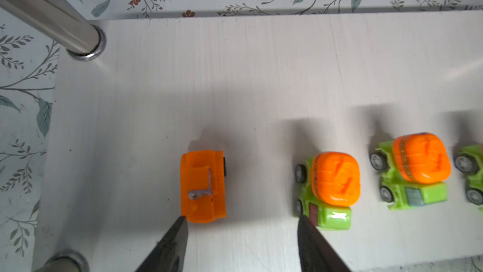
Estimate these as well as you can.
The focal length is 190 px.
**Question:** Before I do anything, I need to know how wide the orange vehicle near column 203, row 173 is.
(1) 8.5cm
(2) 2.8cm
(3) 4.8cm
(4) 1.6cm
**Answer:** 2

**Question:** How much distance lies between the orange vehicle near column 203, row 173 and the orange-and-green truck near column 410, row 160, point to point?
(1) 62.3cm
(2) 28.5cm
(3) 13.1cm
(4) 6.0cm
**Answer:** 3

